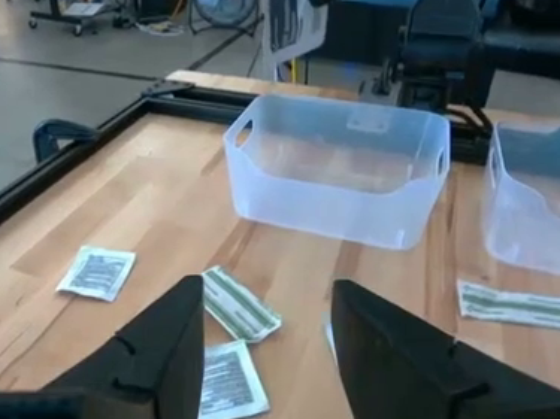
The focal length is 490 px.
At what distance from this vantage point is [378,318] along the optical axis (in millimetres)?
86

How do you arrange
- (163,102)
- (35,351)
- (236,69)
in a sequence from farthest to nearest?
(236,69) > (163,102) > (35,351)

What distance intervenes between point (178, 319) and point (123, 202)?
434 millimetres

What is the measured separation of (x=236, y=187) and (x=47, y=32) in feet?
14.056

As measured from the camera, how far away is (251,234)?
1.494 feet

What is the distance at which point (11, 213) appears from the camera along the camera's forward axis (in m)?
0.455

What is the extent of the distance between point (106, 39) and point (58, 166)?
3772 millimetres

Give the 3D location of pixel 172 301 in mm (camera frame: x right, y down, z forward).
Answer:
(-21, 17, 90)

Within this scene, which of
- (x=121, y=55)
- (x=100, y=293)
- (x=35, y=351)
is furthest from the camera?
(x=121, y=55)

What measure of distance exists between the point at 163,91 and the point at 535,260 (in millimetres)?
512

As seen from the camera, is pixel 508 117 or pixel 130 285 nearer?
pixel 130 285

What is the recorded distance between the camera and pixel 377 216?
0.434 m

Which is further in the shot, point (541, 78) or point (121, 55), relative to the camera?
point (121, 55)

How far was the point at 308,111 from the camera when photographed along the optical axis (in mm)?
549

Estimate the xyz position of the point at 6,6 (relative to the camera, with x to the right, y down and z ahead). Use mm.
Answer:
(-2681, -1995, 4470)

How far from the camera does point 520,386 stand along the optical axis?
0.213ft

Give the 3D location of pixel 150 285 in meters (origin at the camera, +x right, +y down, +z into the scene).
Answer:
(-0.108, 0.063, 0.391)

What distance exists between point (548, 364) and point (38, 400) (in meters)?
0.387

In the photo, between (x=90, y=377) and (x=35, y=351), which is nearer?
(x=90, y=377)

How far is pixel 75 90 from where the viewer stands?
2912 mm

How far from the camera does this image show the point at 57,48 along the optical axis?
362.0cm

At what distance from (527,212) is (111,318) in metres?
0.340

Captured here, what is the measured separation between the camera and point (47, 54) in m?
3.475
